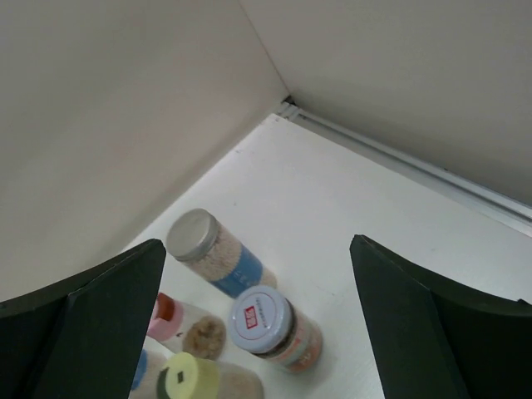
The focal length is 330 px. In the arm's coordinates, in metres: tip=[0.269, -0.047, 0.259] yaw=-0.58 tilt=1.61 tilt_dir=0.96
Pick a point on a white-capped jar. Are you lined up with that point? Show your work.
White-capped jar: pixel (267, 326)
Going straight down, the gripper lands at: (390, 375)
Offset right in the picture ≈ -0.077 m
Offset up in the picture ≈ 0.028 m
Picture right, in the arm's axes = (cos(yaw), sin(yaw)) = (cos(-0.58), sin(-0.58)) = (0.836, -0.548)
Picture up, in the arm's axes = (-sin(yaw), cos(yaw)) = (0.548, 0.836)
Move = offset right * picture right + offset up * picture up = -0.077 * (0.836, -0.548) + 0.028 * (0.548, 0.836) = (-0.049, 0.066) m
Goal = tip + move = (0.269, -0.047) + (-0.049, 0.066) = (0.220, 0.019) m
Distance to move = sqrt((-0.049)^2 + 0.066^2) = 0.082 m
Lined up (within 0.02 m)? 0.082 >= 0.02, so no
